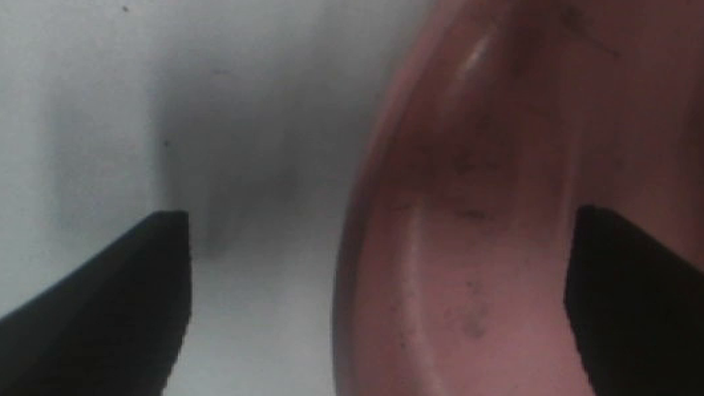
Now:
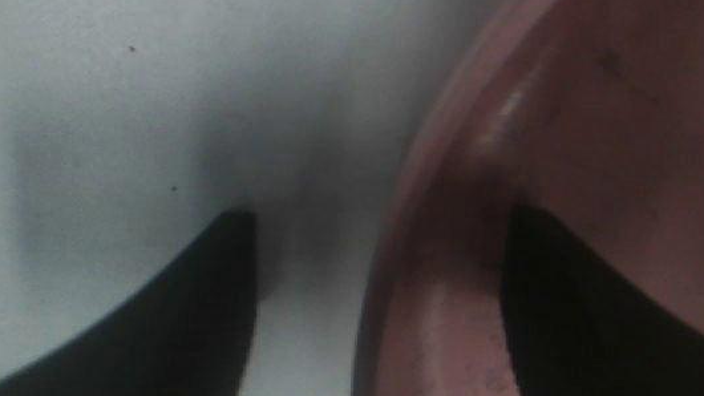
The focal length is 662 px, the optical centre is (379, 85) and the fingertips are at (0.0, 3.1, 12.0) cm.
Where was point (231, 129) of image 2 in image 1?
[219, 85]
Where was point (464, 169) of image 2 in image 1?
[430, 123]
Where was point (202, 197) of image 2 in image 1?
[192, 152]
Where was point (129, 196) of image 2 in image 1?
[131, 153]
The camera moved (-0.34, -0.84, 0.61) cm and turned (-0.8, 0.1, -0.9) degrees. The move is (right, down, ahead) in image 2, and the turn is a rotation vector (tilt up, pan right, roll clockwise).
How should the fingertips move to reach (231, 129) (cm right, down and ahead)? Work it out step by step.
In image 1: (219, 85)
Lens distortion: small
Corrected for the turn = (219, 85) rotated by (0.8, -0.1, 0.9) degrees = (218, 73)
Parallax in y = 73 - 129 = -56 px
Pixels from centre = 73 - 85 = -12 px
Depth = (focal length * move down - pixels from centre * move ahead) / parallax = (662 * (-0.84) - (-12) * 0.61) / (-56) = (-556.08 - (-7.32)) / (-56) = -548.76 / (-56) = 9.8 cm
Right of the camera = (x - centre x) * depth / focal length = (231 - 379) * 9.8 / 662 = -2.2 cm
Down from the camera = (y - centre y) * depth / focal length = (129 - 85) * 9.8 / 662 = 0.7 cm
From the fingertips = (right, down, depth) - fingertips = (-2.2, 0.7, 9.8) - (0.0, 3.1, 12.0) = (-2.2, -2.4, -2.2) cm
Would closing now pinch that exact spot? no
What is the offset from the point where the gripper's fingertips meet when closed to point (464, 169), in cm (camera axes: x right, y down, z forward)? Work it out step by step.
In image 1: (430, 123)
Lens distortion: small
Corrected for the turn = (430, 123) rotated by (0.8, -0.1, 0.9) degrees = (428, 115)
Parallax in y = 115 - 169 = -54 px
Pixels from centre = 115 - 85 = 30 px
Depth = (focal length * move down - pixels from centre * move ahead) / parallax = (662 * (-0.84) - 30 * 0.61) / (-54) = (-556.08 - 18.3) / (-54) = -574.38 / (-54) = 10.6 cm
Right of the camera = (x - centre x) * depth / focal length = (464 - 379) * 10.6 / 662 = 1.4 cm
Down from the camera = (y - centre y) * depth / focal length = (169 - 85) * 10.6 / 662 = 1.3 cm
From the fingertips = (right, down, depth) - fingertips = (1.4, 1.3, 10.6) - (0.0, 3.1, 12.0) = (1.4, -1.8, -1.4) cm
Would closing now pinch that exact spot? no
